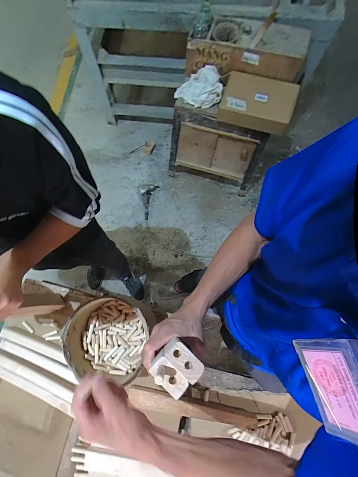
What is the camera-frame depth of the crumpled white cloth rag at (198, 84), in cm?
105.6
